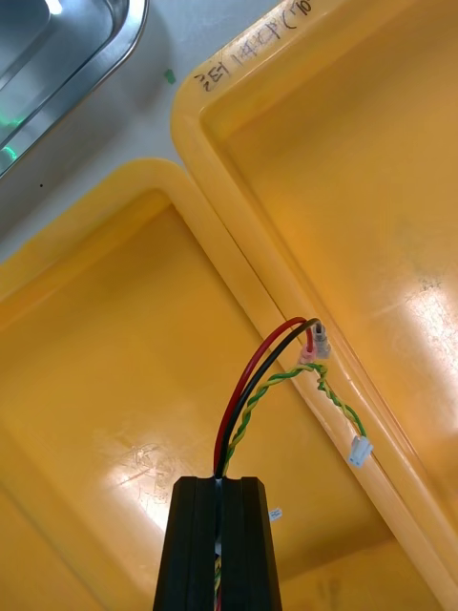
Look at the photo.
From the viewpoint, the yellow bins at (95,315) are farther than the surface at (283,361) by approximately 7.6 cm.
Judging by eye, the surface at (297,441) is 28.3 cm from the camera.
Taking depth into account, the surface at (283,361) and the yellow bins at (95,315) are 14.7 cm apart.
